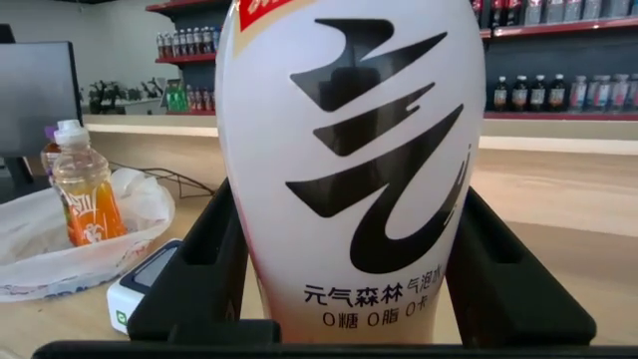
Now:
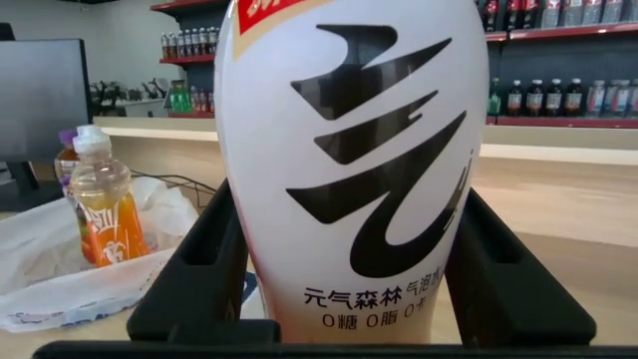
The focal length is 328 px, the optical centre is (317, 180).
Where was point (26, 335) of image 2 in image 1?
[13, 304]
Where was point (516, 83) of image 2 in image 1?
[502, 79]
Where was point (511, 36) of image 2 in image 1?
[496, 33]
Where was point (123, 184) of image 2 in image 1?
[100, 172]
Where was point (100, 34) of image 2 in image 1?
[99, 34]
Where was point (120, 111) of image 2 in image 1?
[119, 110]
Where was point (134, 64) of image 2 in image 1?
[132, 64]
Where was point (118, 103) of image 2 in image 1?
[117, 102]
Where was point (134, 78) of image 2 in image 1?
[133, 77]
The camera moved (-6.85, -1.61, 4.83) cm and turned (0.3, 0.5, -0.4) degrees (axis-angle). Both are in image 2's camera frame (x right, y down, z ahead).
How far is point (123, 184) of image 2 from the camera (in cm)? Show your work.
In image 1: (100, 172)
Lens distortion: small
With the camera's turn undone = (100, 172) rotated by (-0.3, -0.5, 0.4) degrees = (96, 172)
Shift in x = 96 - 123 = -27 px
Pixels from centre = 96 - 317 = -221 px
Depth = (focal length * move right - pixels from centre * move ahead) / shift = (328 * (-6.85) - (-221) * 4.83) / (-27) = (-2246.8 - (-1067.43)) / (-27) = -1179.37 / (-27) = 43.7 cm
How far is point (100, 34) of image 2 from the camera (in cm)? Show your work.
In image 1: (99, 34)
Lens distortion: small
With the camera's turn undone = (99, 34) rotated by (-0.3, -0.5, 0.4) degrees = (96, 34)
Shift in x = 96 - 100 = -4 px, too small to triangulate
Depth ≈ 334.2 cm
